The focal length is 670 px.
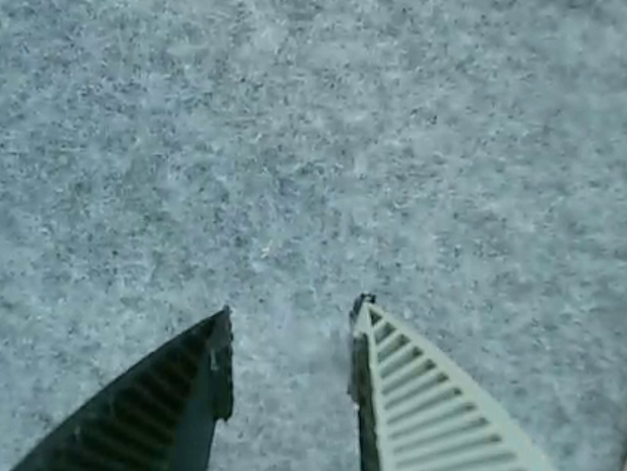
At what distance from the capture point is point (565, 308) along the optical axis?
0.15 m

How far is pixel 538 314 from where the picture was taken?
0.493 ft

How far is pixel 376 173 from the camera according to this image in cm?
14.9

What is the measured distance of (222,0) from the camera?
0.485 feet

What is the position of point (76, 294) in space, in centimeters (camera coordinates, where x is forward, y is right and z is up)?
(14.9, -5.4, -1.4)

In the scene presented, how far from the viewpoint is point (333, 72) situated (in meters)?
0.15

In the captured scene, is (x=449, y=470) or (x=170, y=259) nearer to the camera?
(x=449, y=470)

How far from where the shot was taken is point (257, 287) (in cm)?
14.9

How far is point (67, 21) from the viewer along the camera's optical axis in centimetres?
14.8

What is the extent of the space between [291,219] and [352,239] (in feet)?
0.05

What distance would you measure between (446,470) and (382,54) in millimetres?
93

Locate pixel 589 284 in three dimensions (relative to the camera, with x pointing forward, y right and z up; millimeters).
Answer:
(150, 60, -11)

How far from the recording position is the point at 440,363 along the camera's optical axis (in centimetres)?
11.0

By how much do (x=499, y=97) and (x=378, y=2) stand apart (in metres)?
0.03

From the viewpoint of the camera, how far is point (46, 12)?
148 millimetres

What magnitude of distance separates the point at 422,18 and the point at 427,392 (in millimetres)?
84

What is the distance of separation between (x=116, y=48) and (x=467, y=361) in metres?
0.10

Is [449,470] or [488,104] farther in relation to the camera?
[488,104]

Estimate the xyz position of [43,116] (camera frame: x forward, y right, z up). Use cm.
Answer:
(14.8, -6.1, 2.7)

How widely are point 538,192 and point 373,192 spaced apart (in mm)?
35
